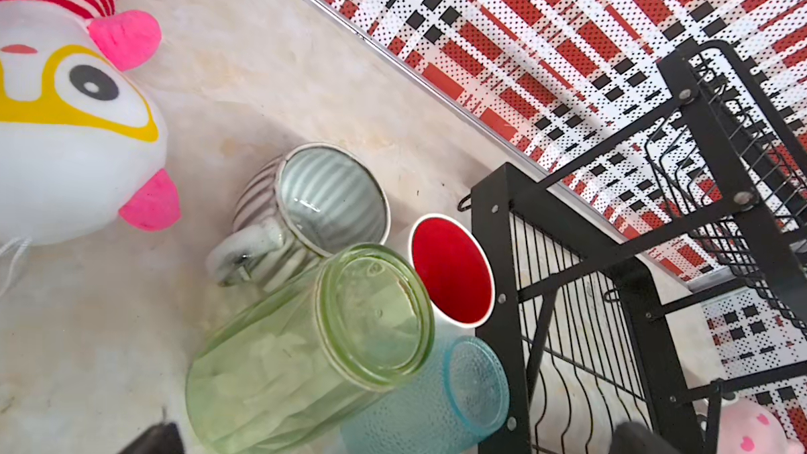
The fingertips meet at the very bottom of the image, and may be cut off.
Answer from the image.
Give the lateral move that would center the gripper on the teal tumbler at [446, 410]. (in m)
Maybe 0.031 m right.
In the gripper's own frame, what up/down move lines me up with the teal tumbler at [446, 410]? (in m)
It's 0.132 m down.
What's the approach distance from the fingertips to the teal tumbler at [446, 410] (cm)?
11.6 cm or so.
